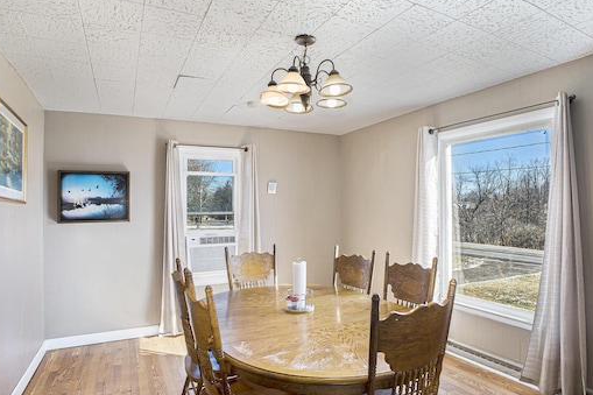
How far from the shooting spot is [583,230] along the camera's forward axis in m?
2.55

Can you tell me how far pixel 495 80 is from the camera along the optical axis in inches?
121

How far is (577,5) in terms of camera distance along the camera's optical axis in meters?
1.93

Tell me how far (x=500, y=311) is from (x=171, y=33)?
3.25 metres

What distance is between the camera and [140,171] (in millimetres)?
4241

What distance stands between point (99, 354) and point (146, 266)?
38.7 inches

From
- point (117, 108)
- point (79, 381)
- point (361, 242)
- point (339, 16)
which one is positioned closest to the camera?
point (339, 16)

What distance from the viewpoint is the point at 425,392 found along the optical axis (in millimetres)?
1522

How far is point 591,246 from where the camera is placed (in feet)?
8.25

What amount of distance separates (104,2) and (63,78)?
4.51 ft

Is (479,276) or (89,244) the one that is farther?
(89,244)

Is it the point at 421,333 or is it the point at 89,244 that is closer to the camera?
the point at 421,333

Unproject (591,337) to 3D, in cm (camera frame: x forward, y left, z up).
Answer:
(246, -200, -95)

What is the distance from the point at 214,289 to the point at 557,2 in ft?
13.6

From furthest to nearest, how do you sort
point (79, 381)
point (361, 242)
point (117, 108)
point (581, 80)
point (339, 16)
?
point (361, 242) > point (117, 108) > point (79, 381) > point (581, 80) > point (339, 16)

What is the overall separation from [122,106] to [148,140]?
53 cm

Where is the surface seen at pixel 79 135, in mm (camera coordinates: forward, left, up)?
(4019, 2247, 635)

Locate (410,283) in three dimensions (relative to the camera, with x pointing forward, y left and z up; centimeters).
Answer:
(258, -80, -60)

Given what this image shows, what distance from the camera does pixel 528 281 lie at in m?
2.97

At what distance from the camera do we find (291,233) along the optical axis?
4979 millimetres

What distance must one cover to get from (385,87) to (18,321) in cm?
343

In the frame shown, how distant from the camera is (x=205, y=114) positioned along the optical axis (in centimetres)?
421

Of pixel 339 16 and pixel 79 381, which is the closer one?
pixel 339 16
